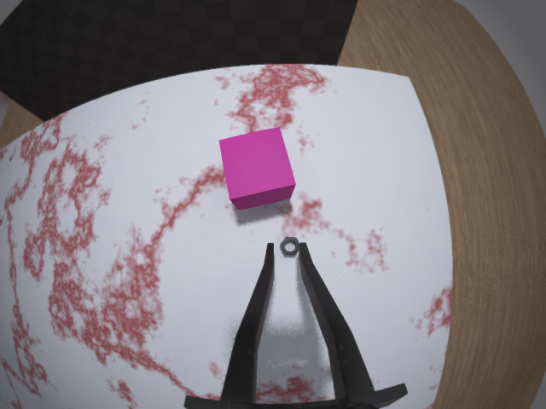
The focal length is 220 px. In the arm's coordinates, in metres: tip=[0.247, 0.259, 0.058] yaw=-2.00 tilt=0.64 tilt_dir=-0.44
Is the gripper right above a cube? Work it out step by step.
Cube: at (257, 169)
Where the gripper would land if it went straight down: (284, 249)
Offset right in the picture ~ -0.022 m
Offset up in the picture ~ 0.059 m
Picture right, in the arm's axes = (cos(yaw), sin(yaw)) = (cos(-2.00), sin(-2.00)) = (-0.416, -0.909)
Picture up, in the arm's axes = (-sin(yaw), cos(yaw)) = (0.909, -0.416)
Move = offset right * picture right + offset up * picture up = -0.022 * (-0.416, -0.909) + 0.059 * (0.909, -0.416) = (0.063, -0.005) m
New position = tip + move = (0.247, 0.259) + (0.063, -0.005) = (0.310, 0.254) m
Distance to move = sqrt(0.063**2 + (-0.005)**2) = 0.063 m
Lined up (within 0.02 m)? 0.063 >= 0.02, so no
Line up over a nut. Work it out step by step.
Nut: at (296, 245)
Where the gripper would land if it went straight down: (284, 249)
Offset right in the picture ~ 0.010 m
Offset up in the picture ~ 0.003 m
Picture right, in the arm's axes = (cos(yaw), sin(yaw)) = (cos(-2.00), sin(-2.00)) = (-0.416, -0.909)
Picture up, in the arm's axes = (-sin(yaw), cos(yaw)) = (0.909, -0.416)
Move = offset right * picture right + offset up * picture up = 0.010 * (-0.416, -0.909) + 0.003 * (0.909, -0.416) = (-0.001, -0.010) m
New position = tip + move = (0.247, 0.259) + (-0.001, -0.010) = (0.246, 0.249) m
Distance to move = sqrt((-0.001)**2 + (-0.010)**2) = 0.010 m
Lined up before moving (within 0.02 m)? 0.010 < 0.02, so yes
